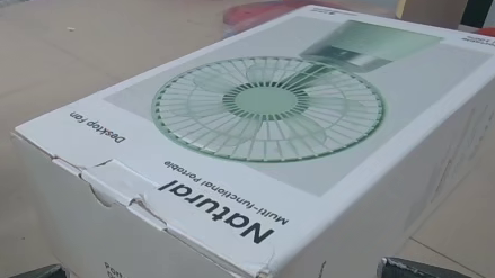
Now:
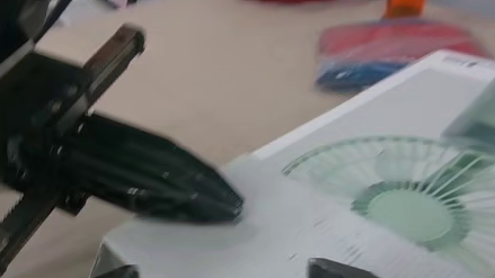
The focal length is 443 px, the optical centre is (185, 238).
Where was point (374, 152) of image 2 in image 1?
[245, 66]
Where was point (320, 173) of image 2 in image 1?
[201, 81]
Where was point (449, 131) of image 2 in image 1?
[305, 52]
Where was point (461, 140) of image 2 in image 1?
[314, 57]
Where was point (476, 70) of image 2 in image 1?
[335, 16]
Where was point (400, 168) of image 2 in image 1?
[264, 75]
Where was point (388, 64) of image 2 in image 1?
hidden
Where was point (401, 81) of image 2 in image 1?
[275, 24]
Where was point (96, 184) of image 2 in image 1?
moved
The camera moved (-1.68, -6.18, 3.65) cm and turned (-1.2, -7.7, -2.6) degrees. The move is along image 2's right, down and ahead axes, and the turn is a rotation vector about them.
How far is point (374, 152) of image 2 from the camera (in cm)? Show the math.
Same point in image 1: (245, 66)
Lens distortion: small
With the camera's turn undone = (245, 66) rotated by (1.2, 7.7, 2.6) degrees = (316, 54)
Parallax in y = 54 - 152 = -98 px
Pixels from centre = 54 - 238 = -184 px
Depth = (focal length · move down - pixels from centre · move ahead) / parallax = (443 · (-6.18) - (-184) · 3.65) / (-98) = (-2737.74 - (-671.6)) / (-98) = -2066.14 / (-98) = 21.1 cm
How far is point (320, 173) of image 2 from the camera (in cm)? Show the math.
Same point in image 1: (201, 81)
Lens distortion: small
With the camera's turn undone = (201, 81) rotated by (1.2, 7.7, 2.6) degrees = (269, 70)
Parallax in y = 70 - 173 = -103 px
Pixels from centre = 70 - 238 = -168 px
Depth = (focal length · move down - pixels from centre · move ahead) / parallax = (443 · (-6.18) - (-168) · 3.65) / (-103) = (-2737.74 - (-613.2)) / (-103) = -2124.54 / (-103) = 20.6 cm
